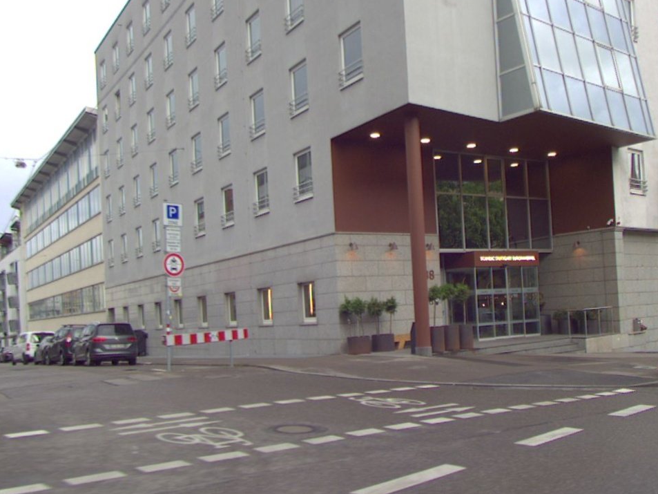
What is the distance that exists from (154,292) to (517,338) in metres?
20.5

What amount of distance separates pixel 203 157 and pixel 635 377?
21.1 meters

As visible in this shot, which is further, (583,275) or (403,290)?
(583,275)

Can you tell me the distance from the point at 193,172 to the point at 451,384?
68.0 feet

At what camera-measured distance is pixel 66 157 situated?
182 feet

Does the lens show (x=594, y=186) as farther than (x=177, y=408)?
Yes

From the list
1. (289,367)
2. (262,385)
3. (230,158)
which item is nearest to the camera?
(262,385)

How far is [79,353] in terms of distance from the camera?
2615 centimetres

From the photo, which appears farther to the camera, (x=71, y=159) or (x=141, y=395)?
(x=71, y=159)

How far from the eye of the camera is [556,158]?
26526 millimetres

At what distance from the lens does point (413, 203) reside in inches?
743

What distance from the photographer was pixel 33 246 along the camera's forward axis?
227ft

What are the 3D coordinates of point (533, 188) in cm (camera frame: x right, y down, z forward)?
(807, -219, 2760)

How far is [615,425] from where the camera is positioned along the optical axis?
8889 millimetres

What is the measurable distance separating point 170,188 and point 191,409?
2516 centimetres

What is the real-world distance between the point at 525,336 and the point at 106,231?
3017 cm

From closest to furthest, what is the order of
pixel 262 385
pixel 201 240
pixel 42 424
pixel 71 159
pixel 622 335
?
pixel 42 424 → pixel 262 385 → pixel 622 335 → pixel 201 240 → pixel 71 159

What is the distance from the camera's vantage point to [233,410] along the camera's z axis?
9988mm

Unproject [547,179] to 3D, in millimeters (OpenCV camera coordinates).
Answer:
(8402, -2474, 26906)

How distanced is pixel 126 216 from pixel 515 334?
991 inches

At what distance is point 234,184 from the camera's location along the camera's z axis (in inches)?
1084

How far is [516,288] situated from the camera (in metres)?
24.8

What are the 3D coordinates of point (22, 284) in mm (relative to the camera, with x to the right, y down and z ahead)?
(-35209, 4095, 77556)
